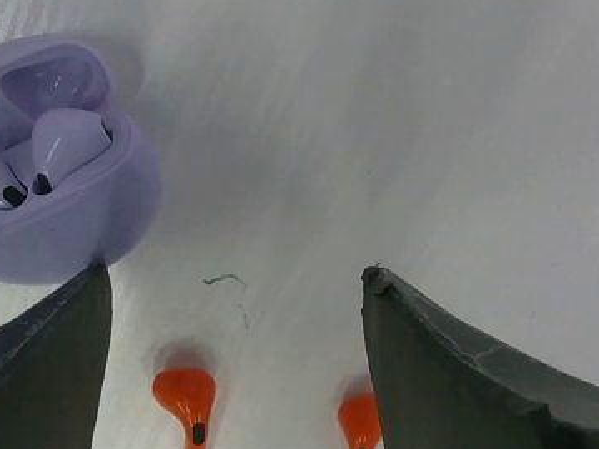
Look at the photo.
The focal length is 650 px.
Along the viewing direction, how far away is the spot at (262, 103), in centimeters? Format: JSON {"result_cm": 15.6}
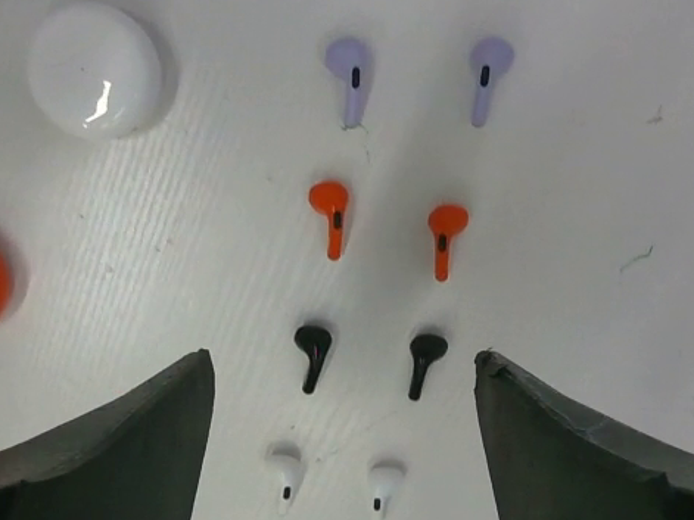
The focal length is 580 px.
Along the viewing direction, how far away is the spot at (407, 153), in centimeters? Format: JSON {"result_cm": 24.1}
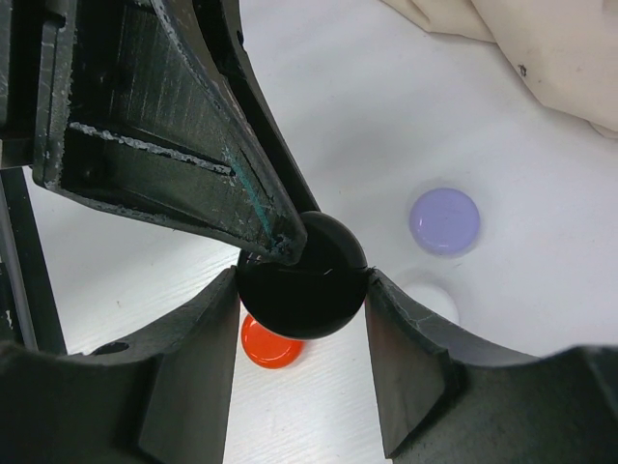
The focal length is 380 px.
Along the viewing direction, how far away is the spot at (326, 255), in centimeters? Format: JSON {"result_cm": 13.1}
